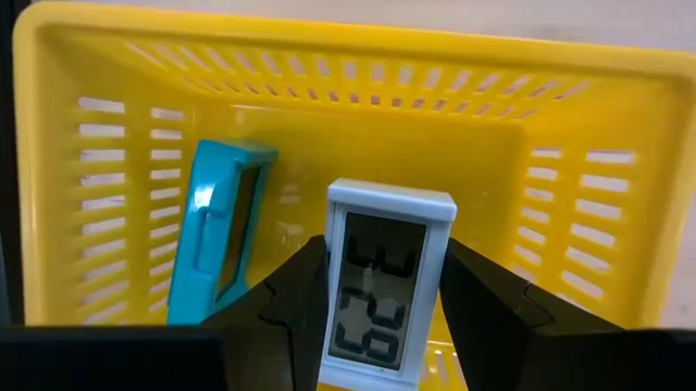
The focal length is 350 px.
In this image, the depth of point 527,224 is roughly 12.4 cm.
In this image, the depth of the digital display at 390,287 is roughly 9.8 cm.
In this image, the depth of the yellow tray at 327,76 is roughly 9.6 cm.
In this image, the depth of point 311,197 is roughly 13.5 cm.
In this image, the depth of point 607,295 is roughly 8.9 cm.
In this image, the depth of point 649,35 is roughly 12.1 cm.
The z-distance from the camera to point 576,180 is 10.2 cm.
Point 150,155 and point 415,197 differ in depth, and the closer of them is point 415,197.
